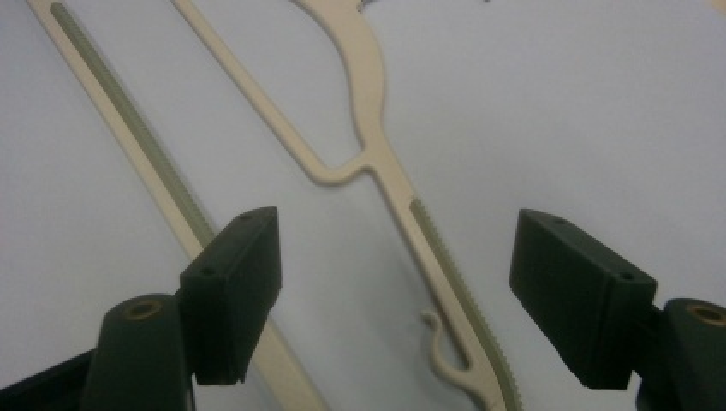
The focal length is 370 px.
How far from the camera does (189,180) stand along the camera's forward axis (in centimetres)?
15.2

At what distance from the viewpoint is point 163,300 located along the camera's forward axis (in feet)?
0.220

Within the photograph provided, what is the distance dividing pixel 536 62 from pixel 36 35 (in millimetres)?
239

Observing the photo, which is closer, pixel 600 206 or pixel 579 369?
pixel 579 369

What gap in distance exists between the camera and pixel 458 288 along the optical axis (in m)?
0.140

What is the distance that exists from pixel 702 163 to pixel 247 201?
20.5cm

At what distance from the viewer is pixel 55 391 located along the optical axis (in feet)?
0.194

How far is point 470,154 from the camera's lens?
16.4cm

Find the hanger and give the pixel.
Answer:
[377, 161]

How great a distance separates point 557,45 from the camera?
7.48 inches

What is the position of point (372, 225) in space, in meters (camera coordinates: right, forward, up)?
(0.004, 0.150, -0.008)

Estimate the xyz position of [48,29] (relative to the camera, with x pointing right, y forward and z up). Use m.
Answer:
(-0.147, 0.174, 0.082)

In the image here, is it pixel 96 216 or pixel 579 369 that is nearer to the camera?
pixel 579 369

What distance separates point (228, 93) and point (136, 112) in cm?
4.0

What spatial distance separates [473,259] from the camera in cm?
14.7

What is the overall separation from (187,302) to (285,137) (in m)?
0.105

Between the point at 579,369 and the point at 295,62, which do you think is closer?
the point at 579,369

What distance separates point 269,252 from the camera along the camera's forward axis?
0.089 metres
